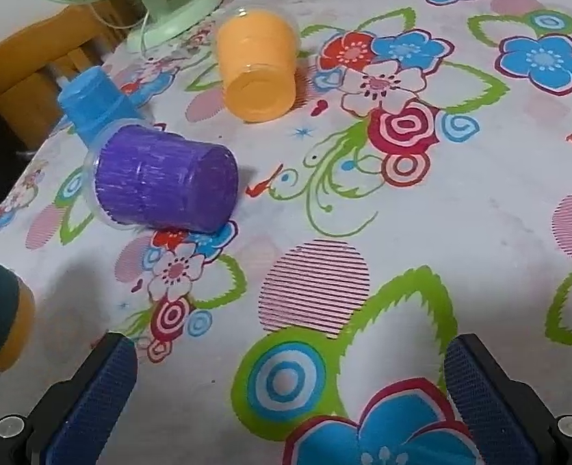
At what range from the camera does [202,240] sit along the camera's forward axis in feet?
0.87

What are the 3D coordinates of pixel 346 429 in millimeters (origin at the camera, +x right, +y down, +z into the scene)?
(25, 83, 163)

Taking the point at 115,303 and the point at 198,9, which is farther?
the point at 198,9

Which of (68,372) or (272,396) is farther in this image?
(68,372)

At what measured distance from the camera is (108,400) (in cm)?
9.4

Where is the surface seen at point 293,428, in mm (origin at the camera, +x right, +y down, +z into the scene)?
(3, 86, 171)

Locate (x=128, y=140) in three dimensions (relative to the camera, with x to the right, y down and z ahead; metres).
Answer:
(-0.099, -0.058, 0.248)

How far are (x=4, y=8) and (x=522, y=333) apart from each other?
3.488 feet

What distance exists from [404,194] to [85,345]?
0.722 ft

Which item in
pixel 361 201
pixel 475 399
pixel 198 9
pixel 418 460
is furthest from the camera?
pixel 198 9

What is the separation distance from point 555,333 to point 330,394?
103 millimetres

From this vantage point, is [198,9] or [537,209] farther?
[198,9]

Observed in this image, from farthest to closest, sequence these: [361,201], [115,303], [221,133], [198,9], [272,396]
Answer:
[198,9]
[221,133]
[115,303]
[361,201]
[272,396]

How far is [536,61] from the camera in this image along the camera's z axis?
25.2cm

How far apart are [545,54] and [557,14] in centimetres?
7.8

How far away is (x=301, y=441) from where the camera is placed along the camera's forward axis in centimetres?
16.7

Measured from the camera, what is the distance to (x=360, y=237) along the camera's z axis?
0.22 m

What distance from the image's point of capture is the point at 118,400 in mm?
100

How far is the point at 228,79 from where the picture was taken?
0.956 ft

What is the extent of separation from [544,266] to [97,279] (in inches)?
11.11

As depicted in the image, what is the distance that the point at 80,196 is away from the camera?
1.213 ft

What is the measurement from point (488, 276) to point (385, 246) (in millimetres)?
56

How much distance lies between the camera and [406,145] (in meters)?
0.25
